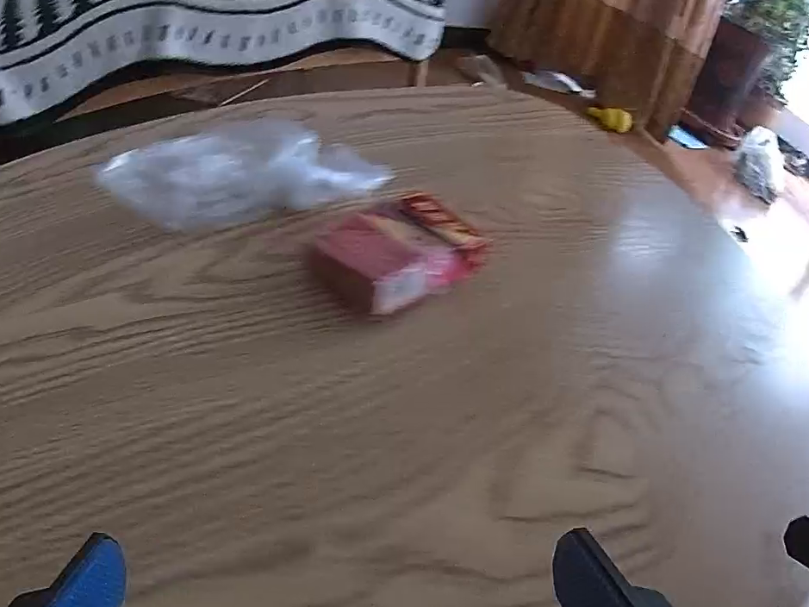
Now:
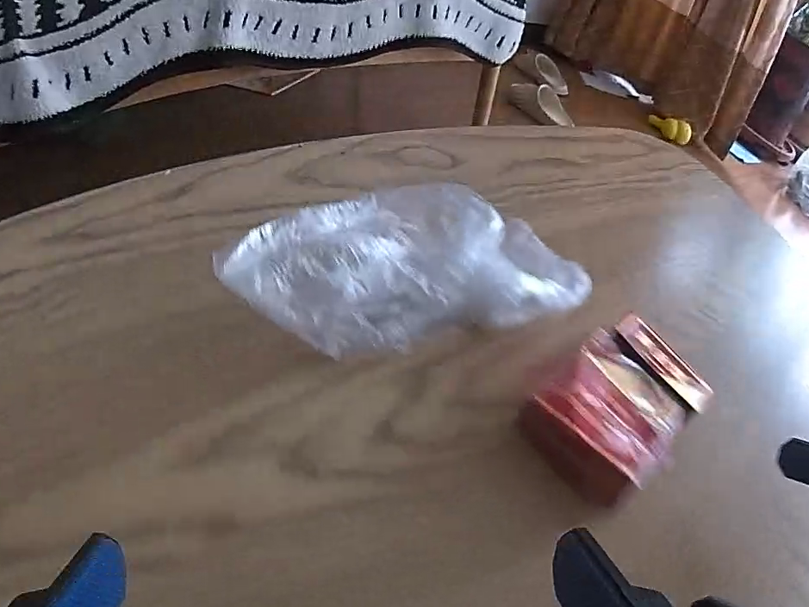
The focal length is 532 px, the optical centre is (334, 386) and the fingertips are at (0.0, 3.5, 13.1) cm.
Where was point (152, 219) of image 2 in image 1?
[72, 167]
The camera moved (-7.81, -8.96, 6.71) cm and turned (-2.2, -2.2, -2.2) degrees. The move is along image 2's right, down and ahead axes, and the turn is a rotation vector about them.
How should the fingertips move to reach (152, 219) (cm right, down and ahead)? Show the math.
In image 1: (72, 167)
Lens distortion: too large to triangulate
Depth by eye ≈ 26.7 cm
Right of the camera ≈ -9.9 cm
Down from the camera ≈ -9.1 cm
From the fingertips = (right, down, depth) - fingertips = (-9.9, -9.1, 26.7) - (0.0, 3.5, 13.1) = (-9.9, -12.6, 13.6) cm
Is that point where the fingertips would close? no
